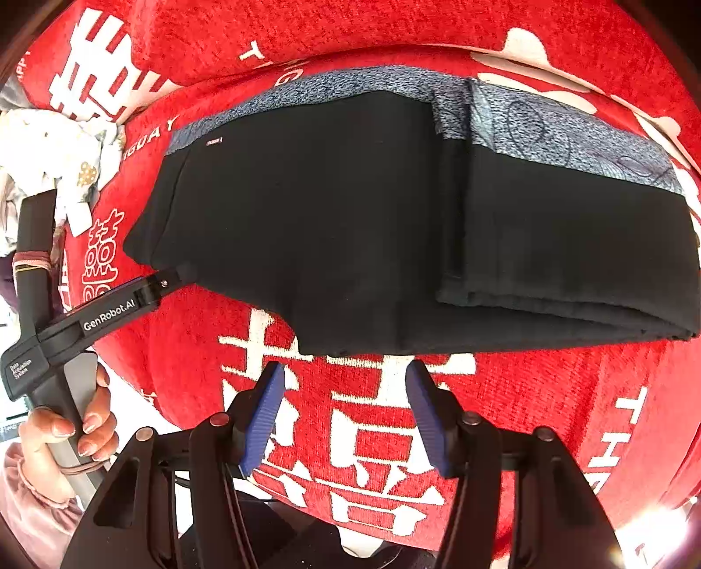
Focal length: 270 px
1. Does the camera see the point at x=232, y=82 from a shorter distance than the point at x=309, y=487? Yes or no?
no
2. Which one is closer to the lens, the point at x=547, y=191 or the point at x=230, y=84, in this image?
the point at x=547, y=191
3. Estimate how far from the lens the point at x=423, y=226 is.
148 millimetres
